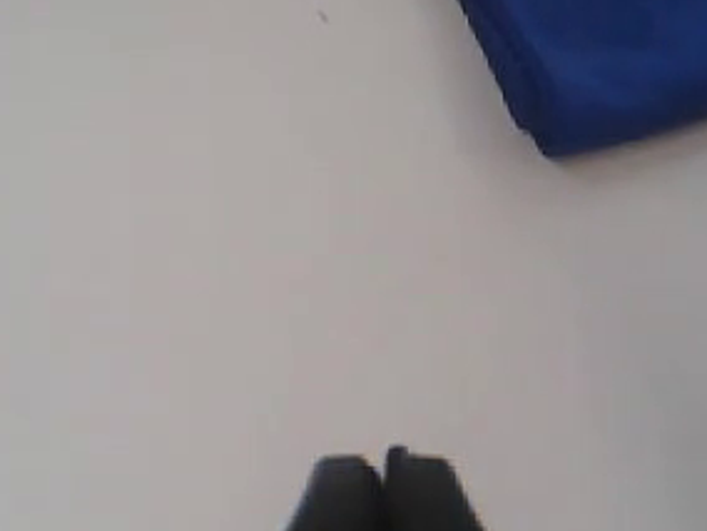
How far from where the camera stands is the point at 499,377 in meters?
0.37

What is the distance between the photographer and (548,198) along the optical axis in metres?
0.39

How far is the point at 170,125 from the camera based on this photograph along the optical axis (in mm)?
414

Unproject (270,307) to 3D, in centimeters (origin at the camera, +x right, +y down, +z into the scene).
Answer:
(-2.6, 1.3, 38.2)

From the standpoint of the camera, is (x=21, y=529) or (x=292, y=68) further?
(x=292, y=68)

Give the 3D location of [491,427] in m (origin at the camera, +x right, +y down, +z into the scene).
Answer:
(0.041, 0.047, 0.361)

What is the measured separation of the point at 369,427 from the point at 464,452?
0.03 m

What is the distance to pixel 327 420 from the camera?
1.195ft

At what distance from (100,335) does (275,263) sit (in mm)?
58

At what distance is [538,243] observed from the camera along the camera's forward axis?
1.270ft

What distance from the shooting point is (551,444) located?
357 millimetres

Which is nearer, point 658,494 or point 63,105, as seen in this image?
point 658,494

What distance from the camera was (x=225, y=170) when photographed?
0.41 meters

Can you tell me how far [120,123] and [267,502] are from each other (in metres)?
0.14

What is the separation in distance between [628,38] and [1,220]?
214 mm

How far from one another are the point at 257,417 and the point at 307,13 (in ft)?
0.49

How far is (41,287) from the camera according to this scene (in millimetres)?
388

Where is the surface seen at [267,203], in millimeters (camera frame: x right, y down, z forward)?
(-28, -20, 399)

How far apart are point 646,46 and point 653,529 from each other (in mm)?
155

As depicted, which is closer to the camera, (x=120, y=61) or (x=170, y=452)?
(x=170, y=452)

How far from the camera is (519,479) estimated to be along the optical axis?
35.3 cm
